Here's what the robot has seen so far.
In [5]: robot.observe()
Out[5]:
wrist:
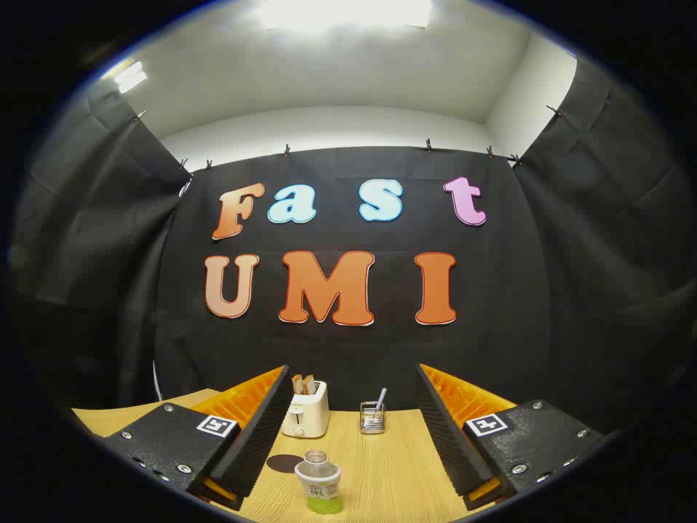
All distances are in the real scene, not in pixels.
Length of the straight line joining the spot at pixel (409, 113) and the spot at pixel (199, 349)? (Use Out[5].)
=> about 2.54 metres
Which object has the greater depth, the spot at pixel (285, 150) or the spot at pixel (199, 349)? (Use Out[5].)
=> the spot at pixel (285, 150)
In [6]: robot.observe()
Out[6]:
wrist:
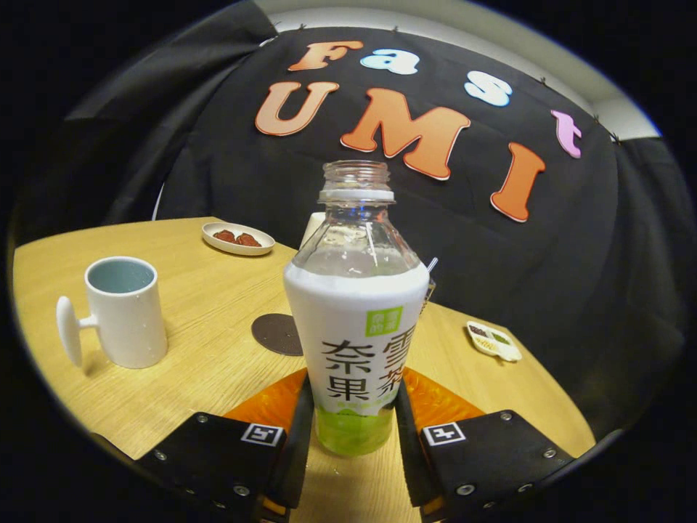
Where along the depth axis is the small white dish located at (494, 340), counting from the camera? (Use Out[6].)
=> about 0.41 metres
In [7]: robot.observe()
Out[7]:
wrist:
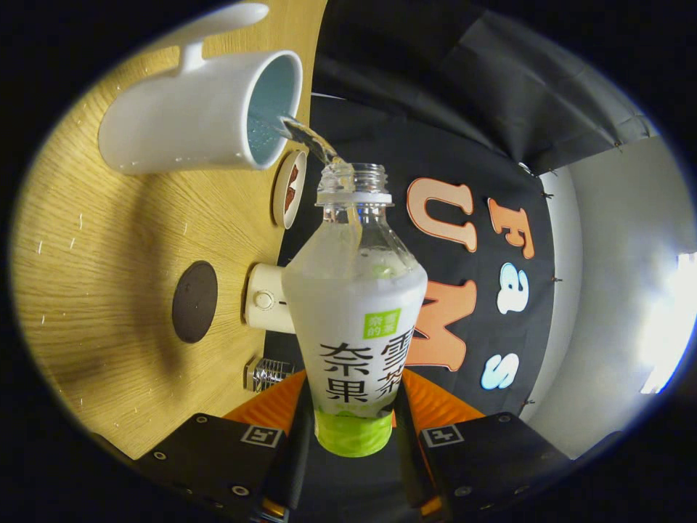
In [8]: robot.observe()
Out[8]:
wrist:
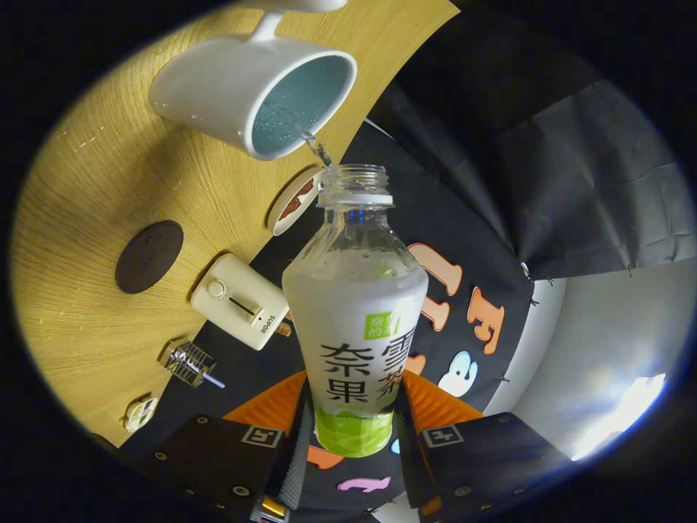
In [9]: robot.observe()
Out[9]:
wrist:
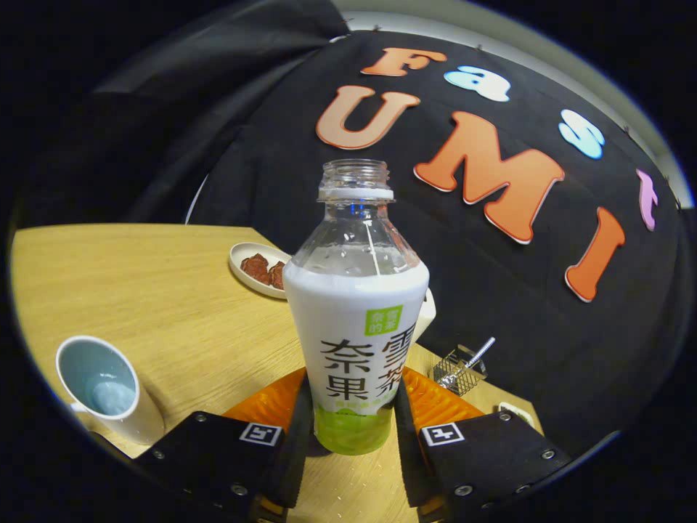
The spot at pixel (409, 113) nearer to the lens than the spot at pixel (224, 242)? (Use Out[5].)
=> no
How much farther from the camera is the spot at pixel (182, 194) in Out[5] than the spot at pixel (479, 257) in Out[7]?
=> 0.43 metres
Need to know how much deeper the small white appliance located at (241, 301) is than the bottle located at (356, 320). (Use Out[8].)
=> about 0.27 metres
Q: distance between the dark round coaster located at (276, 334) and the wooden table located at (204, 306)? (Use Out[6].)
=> about 0.10 metres
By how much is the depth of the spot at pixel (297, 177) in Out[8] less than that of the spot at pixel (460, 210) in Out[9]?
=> 0.12 metres
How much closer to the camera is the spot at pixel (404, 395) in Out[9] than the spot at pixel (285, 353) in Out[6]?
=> 0.13 metres
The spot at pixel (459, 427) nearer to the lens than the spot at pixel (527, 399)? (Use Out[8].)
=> yes
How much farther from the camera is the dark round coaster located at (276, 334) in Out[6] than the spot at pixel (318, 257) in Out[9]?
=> 0.17 metres
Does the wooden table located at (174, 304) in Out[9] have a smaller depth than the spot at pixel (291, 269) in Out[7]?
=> no
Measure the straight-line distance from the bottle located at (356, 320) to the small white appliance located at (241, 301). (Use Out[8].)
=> about 0.32 metres
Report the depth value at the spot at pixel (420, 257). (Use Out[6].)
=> about 0.66 metres
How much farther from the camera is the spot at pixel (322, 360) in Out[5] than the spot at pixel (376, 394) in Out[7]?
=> 0.67 metres
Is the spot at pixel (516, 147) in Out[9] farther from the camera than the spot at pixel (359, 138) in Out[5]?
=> no
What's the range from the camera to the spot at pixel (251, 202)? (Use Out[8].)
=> about 0.31 metres
